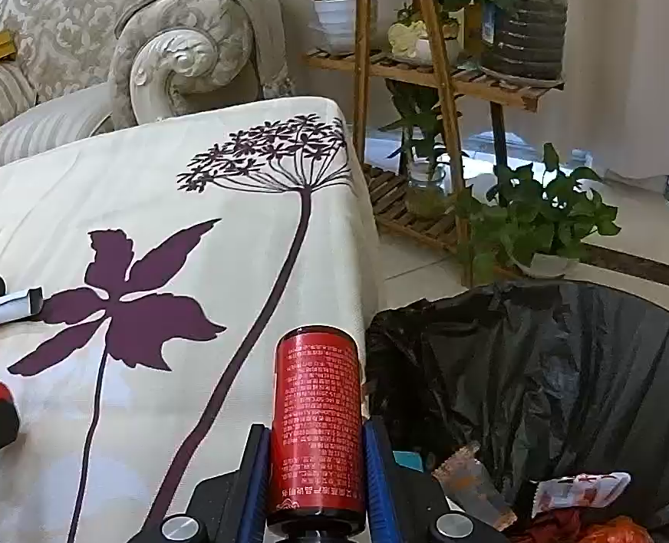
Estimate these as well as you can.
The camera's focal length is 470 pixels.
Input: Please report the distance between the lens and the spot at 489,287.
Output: 301 mm
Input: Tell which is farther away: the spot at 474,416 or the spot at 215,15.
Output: The spot at 215,15
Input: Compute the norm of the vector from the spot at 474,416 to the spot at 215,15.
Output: 866 mm
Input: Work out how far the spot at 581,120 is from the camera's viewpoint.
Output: 1328 mm
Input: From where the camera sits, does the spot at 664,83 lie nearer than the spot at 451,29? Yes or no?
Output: No
